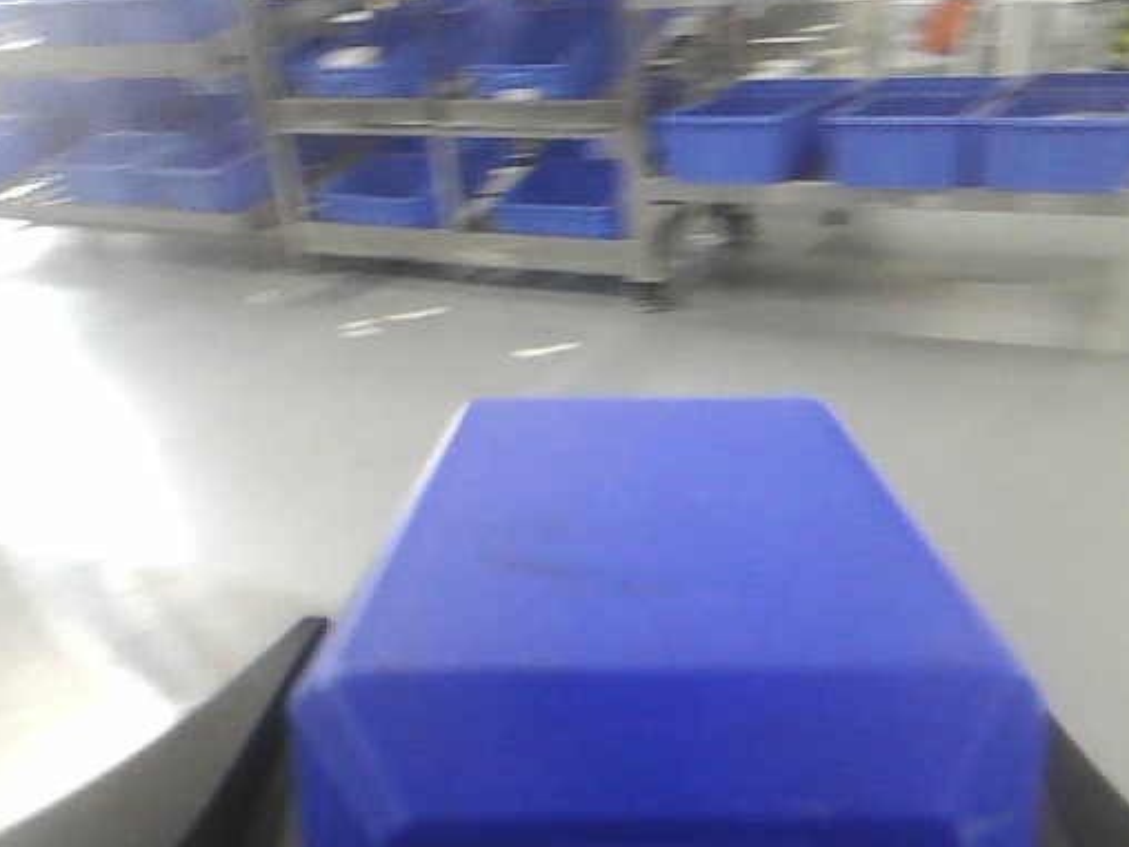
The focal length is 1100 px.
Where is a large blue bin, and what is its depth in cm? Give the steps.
Pixel: (665, 736)
Endpoints: (294, 730), (1043, 730)
Span in pixels = 1043 - 294 = 749 px
True span ≈ 4.9 cm
Depth = focal length · true span / span in pixels = 1100 · 4.9 / 749 = 7.2 cm
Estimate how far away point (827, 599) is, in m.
0.08
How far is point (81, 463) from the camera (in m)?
2.70
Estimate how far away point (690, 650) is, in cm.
7.5
